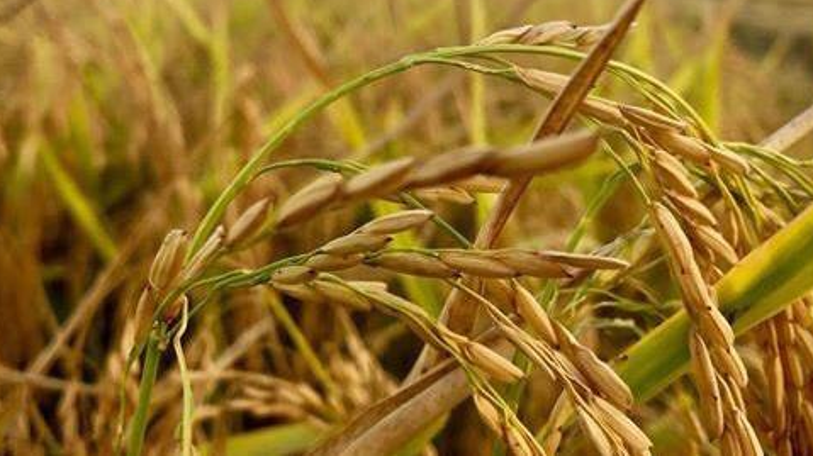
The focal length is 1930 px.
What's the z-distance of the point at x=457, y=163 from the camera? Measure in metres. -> 0.154 m
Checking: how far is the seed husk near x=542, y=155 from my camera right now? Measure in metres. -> 0.153 m
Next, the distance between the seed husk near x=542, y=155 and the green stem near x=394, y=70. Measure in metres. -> 0.044 m
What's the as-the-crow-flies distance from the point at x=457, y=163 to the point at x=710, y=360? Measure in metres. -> 0.056 m
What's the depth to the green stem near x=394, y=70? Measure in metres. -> 0.195 m
